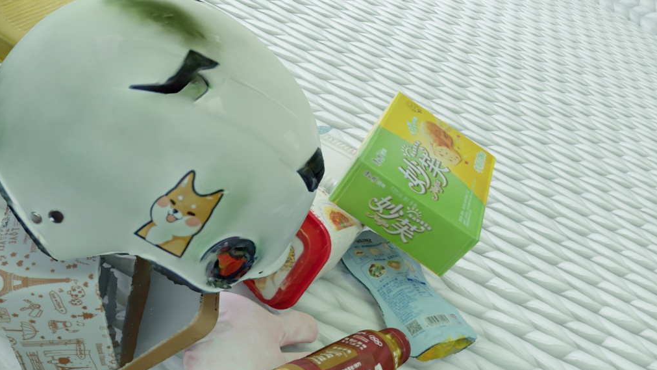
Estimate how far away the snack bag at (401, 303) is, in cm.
70.8
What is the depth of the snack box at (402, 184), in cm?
71.3
